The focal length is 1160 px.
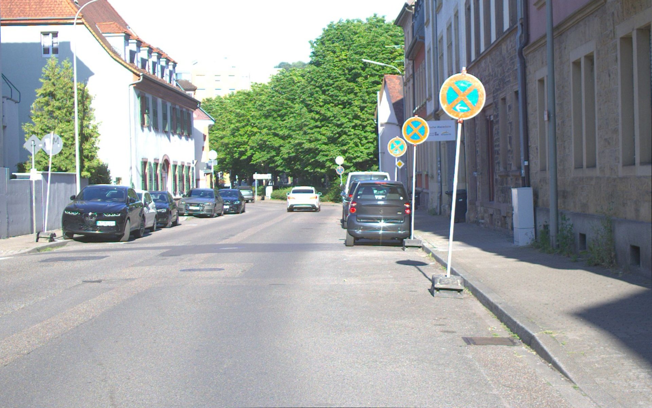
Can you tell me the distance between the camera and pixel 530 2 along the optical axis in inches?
989

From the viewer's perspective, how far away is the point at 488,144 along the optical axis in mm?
34175

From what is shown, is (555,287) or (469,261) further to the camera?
(469,261)

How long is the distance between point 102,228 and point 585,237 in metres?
16.6

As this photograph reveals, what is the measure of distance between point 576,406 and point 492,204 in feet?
83.6

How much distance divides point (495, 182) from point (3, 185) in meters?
14.0

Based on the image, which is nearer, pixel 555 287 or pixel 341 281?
pixel 555 287

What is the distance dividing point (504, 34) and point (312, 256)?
962 centimetres

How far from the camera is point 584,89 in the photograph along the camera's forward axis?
20.2m

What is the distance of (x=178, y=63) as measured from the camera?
2832 inches

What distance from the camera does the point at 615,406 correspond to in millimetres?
8432

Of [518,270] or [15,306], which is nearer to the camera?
[15,306]

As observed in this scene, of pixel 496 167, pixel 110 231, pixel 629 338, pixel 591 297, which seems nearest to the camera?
pixel 629 338

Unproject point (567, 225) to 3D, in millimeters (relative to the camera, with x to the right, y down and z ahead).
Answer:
(4428, 464, 21112)

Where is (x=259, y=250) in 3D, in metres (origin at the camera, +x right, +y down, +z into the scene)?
(-1.40, 1.09, 25.42)

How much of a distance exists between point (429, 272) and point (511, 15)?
11.8 metres

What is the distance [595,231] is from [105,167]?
29.9 metres

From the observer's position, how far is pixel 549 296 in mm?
14619

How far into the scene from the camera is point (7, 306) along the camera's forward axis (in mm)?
15904

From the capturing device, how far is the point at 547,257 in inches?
784

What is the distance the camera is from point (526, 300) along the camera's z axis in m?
14.3

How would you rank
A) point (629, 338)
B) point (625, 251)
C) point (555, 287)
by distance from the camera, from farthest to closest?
point (625, 251)
point (555, 287)
point (629, 338)

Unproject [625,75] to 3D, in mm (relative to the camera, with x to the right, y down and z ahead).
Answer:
(4413, -1806, 17040)
